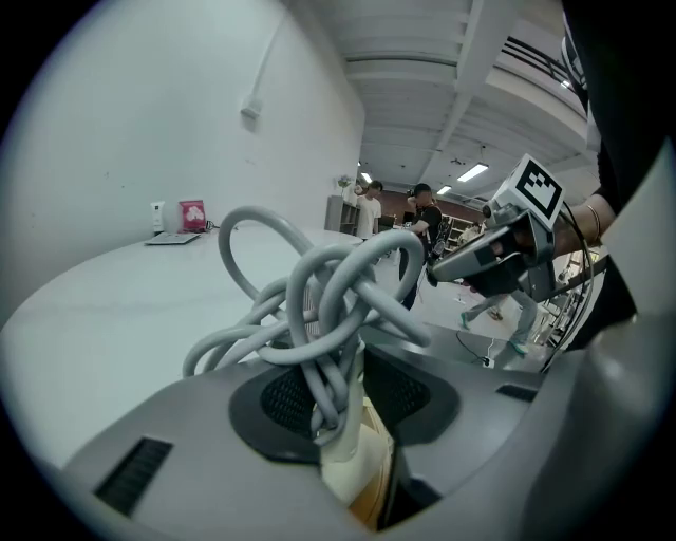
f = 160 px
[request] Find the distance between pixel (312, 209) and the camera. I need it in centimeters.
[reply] I'd estimate 123.1 cm.
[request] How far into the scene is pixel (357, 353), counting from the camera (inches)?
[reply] It's roughly 3.4 in from the lens.
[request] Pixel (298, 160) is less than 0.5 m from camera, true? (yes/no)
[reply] No.
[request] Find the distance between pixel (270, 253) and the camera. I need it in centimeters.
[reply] Approximately 36.5 cm.
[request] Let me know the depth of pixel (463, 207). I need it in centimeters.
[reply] 380.5 cm, roughly.
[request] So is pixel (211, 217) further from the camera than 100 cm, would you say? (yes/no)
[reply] No.
